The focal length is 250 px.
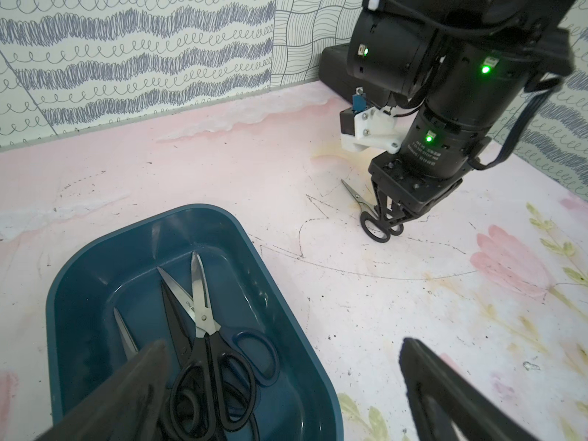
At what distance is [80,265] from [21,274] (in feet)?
0.368

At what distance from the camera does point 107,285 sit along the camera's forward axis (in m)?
0.248

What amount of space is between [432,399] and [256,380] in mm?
172

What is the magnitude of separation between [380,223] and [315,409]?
21.7cm

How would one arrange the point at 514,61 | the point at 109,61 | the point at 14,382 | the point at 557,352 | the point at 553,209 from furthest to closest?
the point at 553,209, the point at 109,61, the point at 557,352, the point at 14,382, the point at 514,61

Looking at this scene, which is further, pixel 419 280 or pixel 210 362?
pixel 419 280

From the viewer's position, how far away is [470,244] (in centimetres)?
36.4

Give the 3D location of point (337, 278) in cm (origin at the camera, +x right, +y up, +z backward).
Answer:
(5.2, -6.5, -30.5)

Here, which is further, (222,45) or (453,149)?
(222,45)

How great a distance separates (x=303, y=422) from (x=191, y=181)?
302 millimetres

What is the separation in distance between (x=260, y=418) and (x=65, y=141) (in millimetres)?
451

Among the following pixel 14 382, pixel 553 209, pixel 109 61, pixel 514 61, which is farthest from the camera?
pixel 553 209

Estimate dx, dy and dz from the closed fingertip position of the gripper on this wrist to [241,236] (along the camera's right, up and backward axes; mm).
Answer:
(-50, 34, -149)

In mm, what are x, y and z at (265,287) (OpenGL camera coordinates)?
(-27, -59, -233)

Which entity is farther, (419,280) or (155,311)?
(419,280)

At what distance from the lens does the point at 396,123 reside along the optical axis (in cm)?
28.3

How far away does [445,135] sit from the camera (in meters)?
0.216

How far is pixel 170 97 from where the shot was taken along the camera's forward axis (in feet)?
1.488

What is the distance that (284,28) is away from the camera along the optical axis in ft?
1.617

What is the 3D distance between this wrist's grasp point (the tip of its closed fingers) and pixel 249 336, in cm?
17.4

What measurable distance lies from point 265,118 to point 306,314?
343 mm

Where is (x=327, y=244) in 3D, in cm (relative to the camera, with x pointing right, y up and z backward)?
(4.4, -2.9, -32.9)

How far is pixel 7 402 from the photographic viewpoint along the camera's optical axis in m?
0.200

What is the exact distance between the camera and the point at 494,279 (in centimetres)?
33.7

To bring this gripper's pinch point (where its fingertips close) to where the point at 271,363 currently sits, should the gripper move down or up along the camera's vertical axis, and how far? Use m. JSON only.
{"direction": "down", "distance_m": 0.082}

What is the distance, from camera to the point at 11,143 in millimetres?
366

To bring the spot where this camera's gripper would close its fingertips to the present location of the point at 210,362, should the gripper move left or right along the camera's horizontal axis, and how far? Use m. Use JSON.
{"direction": "left", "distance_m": 0.070}
